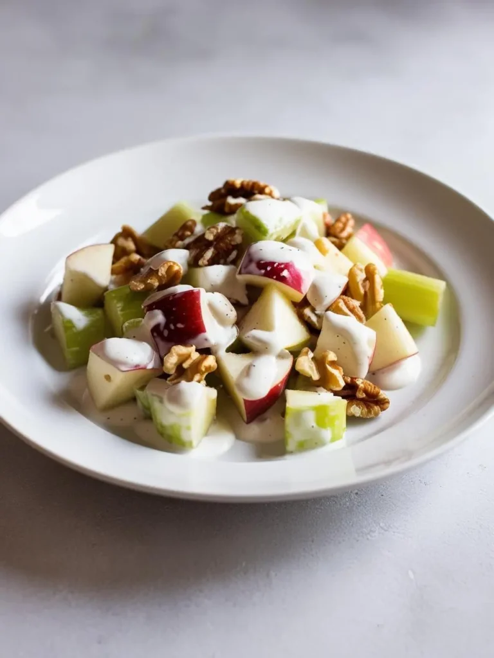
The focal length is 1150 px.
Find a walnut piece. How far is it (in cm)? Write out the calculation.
Position in the image: (238, 195)
Opposite edges: (202, 207), (275, 187)
Size in pixels = √((275 − 202)² + (207 − 187)²) = 76 px
Physical size ≈ 3.6 cm
Distance from the camera = focal length × physical size / size in pixels = 1150 × 3.6 / 76 = 54.5 cm
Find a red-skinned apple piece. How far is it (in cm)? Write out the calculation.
Position in the image: (189, 319)
Opposite edges: (144, 316), (235, 321)
Size in pixels = √((235 − 144)² + (321 − 316)²) = 91 px
Physical size ≈ 3.8 cm
Distance from the camera = focal length × physical size / size in pixels = 1150 × 3.8 / 91 = 48.0 cm
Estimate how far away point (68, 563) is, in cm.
43.5
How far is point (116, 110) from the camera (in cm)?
73.8
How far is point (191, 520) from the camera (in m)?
0.45
